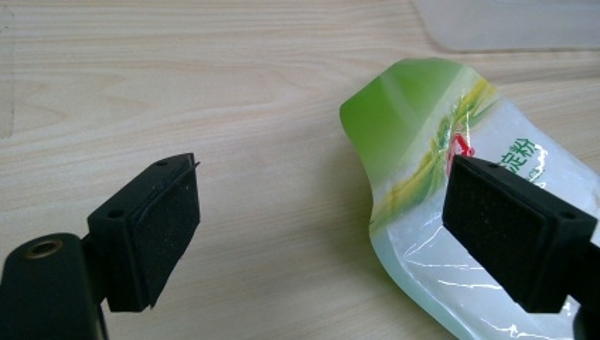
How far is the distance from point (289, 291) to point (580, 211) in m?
0.118

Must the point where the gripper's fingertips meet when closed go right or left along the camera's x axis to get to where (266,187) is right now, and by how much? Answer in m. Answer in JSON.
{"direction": "left", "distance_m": 0.028}

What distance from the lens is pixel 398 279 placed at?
5.57 inches

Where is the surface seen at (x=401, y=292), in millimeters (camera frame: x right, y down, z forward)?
(53, 65, 162)

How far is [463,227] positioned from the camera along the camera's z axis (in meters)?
0.092

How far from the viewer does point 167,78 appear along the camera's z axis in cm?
18.5

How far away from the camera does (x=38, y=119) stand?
15.9 cm

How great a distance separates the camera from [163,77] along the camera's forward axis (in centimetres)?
18.5

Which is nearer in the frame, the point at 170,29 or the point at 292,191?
the point at 292,191

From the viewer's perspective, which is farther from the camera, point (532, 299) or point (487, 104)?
point (487, 104)

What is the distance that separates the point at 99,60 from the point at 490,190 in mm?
208

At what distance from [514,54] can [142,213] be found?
1.031 feet

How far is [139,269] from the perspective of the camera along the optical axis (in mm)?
69

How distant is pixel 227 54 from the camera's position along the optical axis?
202 millimetres

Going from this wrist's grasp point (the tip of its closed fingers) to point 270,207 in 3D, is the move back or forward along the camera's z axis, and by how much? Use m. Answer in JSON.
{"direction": "forward", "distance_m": 0.055}

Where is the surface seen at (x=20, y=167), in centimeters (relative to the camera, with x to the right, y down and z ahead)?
(-13.6, -0.1, 14.8)

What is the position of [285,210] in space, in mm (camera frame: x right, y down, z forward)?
(-8, 22, 167)

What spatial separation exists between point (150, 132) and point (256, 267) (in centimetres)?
9.3

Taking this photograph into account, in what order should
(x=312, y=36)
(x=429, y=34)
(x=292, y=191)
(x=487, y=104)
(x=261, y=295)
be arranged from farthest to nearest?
(x=429, y=34), (x=312, y=36), (x=487, y=104), (x=292, y=191), (x=261, y=295)

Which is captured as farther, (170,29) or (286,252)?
(170,29)

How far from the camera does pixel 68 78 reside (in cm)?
17.1

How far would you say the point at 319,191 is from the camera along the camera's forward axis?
0.176 m

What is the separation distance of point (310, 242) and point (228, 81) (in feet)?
0.365

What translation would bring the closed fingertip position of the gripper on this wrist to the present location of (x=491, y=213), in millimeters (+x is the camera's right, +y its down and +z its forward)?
(41, 9, -30)

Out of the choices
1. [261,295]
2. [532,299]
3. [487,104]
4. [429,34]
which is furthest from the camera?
[429,34]

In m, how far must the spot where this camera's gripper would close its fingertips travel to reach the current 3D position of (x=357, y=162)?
0.081

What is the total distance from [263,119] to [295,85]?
0.114 ft
